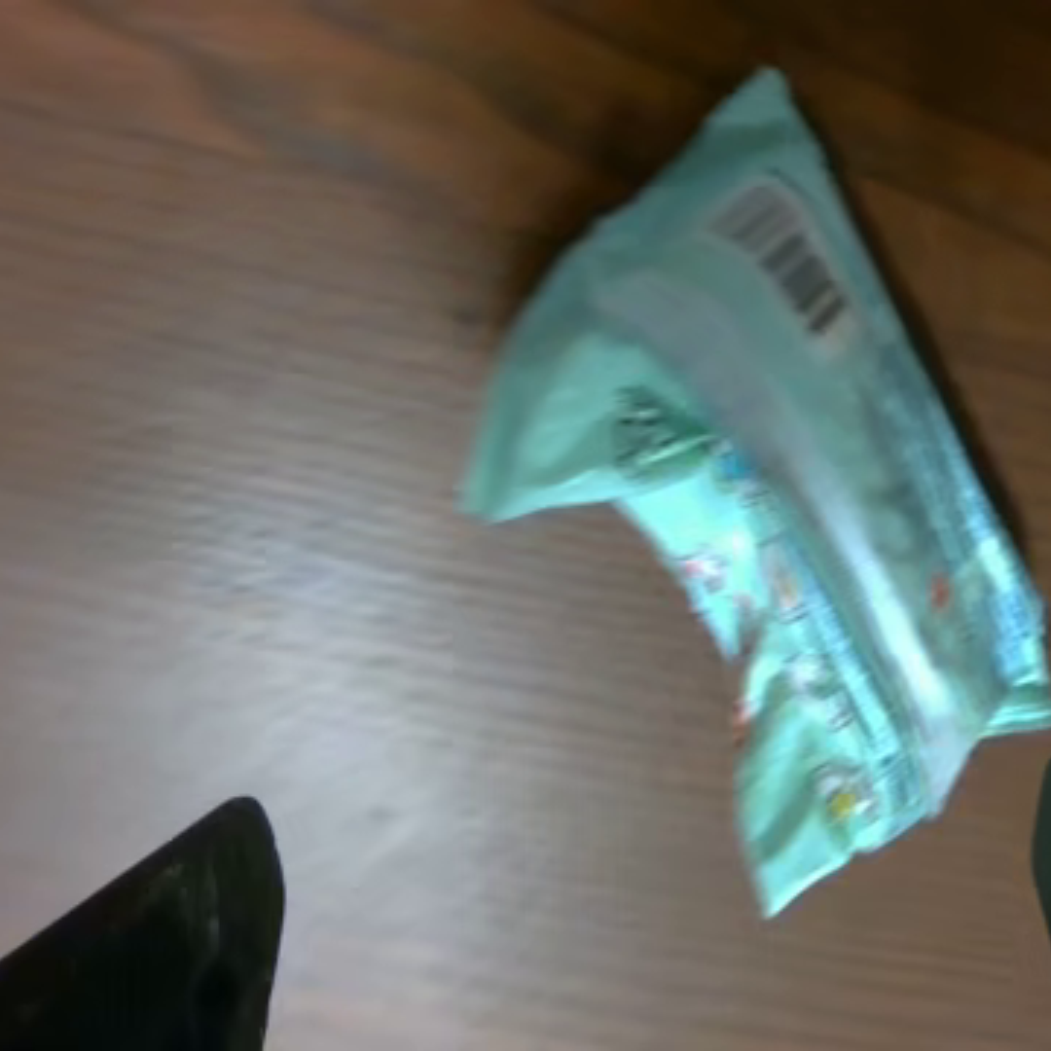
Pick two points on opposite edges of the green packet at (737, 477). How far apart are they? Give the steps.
Real span ≈ 10.6 cm
Endpoints: (589, 237), (942, 808)
Span in pixels = √((942 − 589)² + (808 − 237)²) = 671 px
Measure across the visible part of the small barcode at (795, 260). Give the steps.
Real span ≈ 2.3 cm
Endpoints: (735, 198), (845, 311)
Span in pixels = √((845 − 735)² + (311 − 198)²) = 158 px
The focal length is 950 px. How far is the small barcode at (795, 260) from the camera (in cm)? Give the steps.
Depth = focal length × real span / span in pixels = 950 × 2.3 / 158 = 13.8 cm
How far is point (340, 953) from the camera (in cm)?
19.6
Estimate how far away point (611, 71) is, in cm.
15.3
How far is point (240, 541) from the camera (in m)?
0.169
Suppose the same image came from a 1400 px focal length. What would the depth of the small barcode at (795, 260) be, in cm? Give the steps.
Depth = focal length × real span / span in pixels = 1400 × 2.3 / 158 = 20.4 cm
